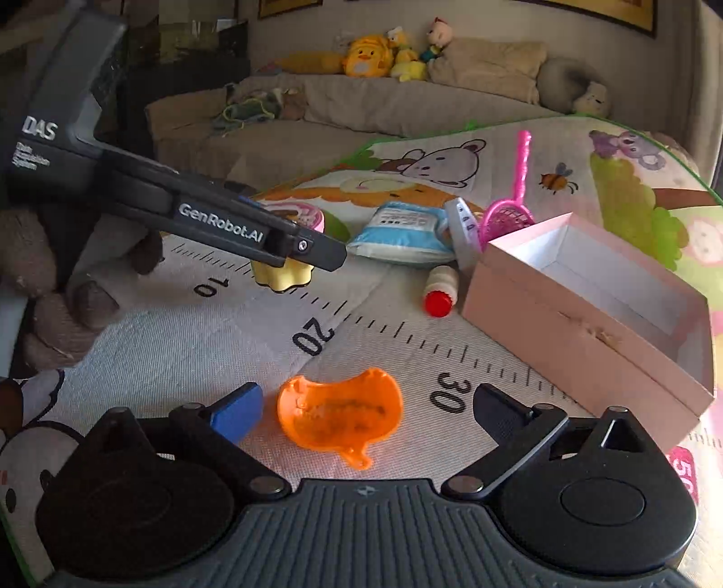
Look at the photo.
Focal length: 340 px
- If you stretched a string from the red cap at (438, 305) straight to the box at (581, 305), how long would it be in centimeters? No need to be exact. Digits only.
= 11
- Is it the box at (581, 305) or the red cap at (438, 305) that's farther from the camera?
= red cap
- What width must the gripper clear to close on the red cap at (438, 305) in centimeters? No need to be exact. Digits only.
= 2
